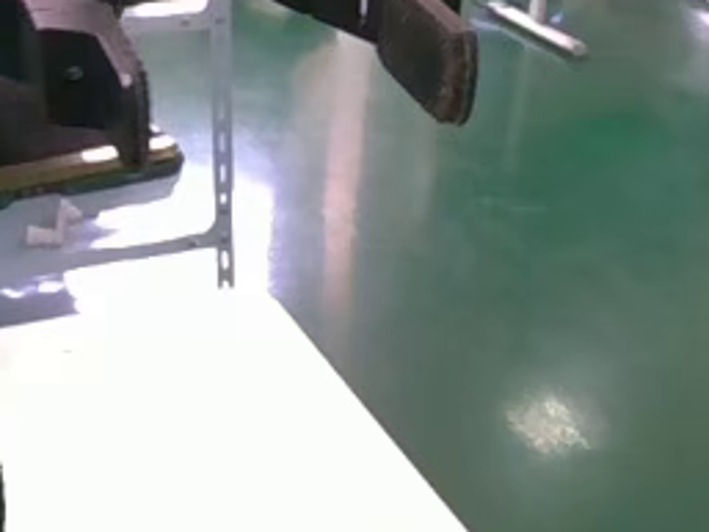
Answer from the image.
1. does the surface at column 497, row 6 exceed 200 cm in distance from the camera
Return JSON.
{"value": true}
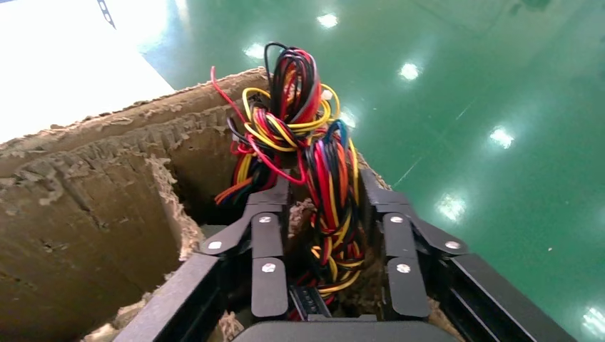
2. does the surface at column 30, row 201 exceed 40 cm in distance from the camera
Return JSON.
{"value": false}
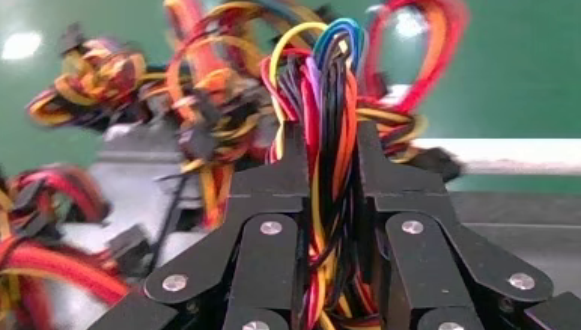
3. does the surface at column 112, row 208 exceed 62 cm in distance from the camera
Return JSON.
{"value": false}
